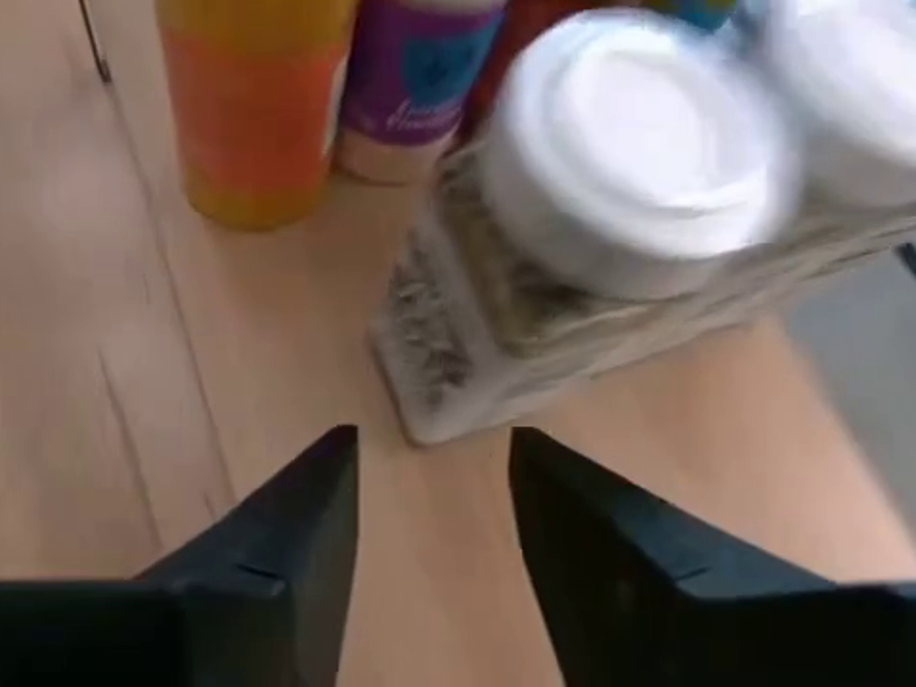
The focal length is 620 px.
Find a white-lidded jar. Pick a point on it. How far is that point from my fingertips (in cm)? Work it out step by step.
Where the fingertips would meet: pixel (440, 451), depth ≈ 10.9 cm
White-lidded jar: pixel (639, 169), depth ≈ 9.0 cm
Forward = object depth − fingertip depth = 9.0 − 10.9 = -1.9 cm
Right of the fingertips ≈ 2.7 cm
Down from the fingertips ≈ -4.4 cm
Distance = √(forward² + right² + down²) = √((-1.9)² + 2.7² + (-4.4)²) = 5.5 cm
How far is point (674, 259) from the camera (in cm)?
8.9
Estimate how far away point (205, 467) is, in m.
0.21
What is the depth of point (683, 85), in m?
0.10
